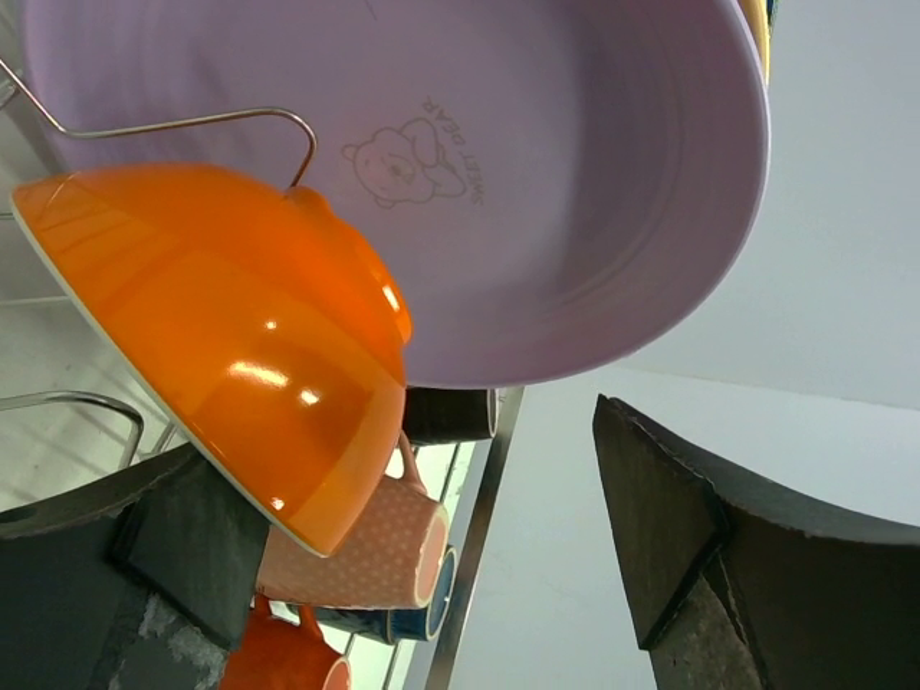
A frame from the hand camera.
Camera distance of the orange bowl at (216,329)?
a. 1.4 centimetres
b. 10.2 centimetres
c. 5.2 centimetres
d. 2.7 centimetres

b. 10.2 centimetres

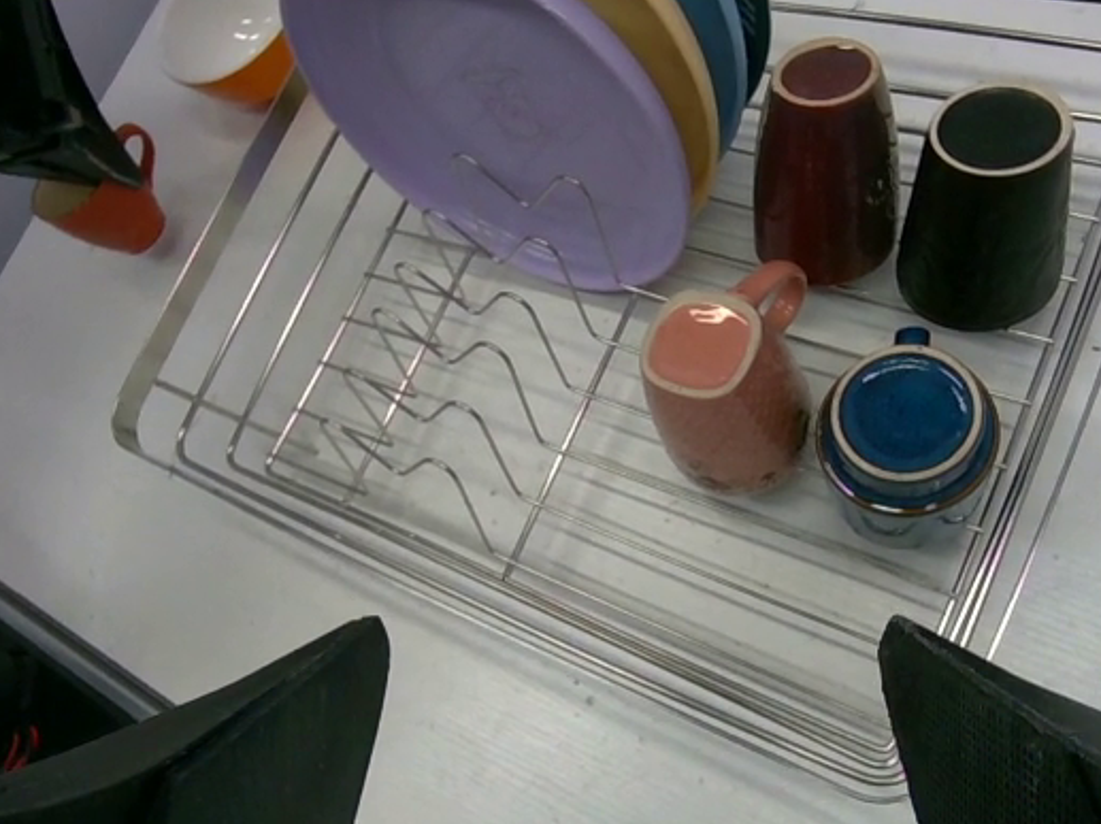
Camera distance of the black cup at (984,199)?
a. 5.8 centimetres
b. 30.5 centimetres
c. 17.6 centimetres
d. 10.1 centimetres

b. 30.5 centimetres

